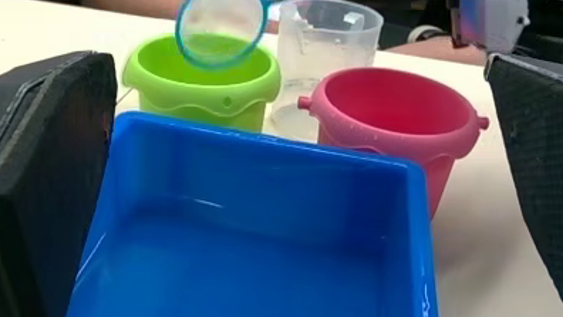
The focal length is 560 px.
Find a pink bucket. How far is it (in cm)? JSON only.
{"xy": [361, 104], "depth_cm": 37.9}
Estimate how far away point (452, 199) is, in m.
0.38
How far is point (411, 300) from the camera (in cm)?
23.1
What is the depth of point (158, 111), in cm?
36.2
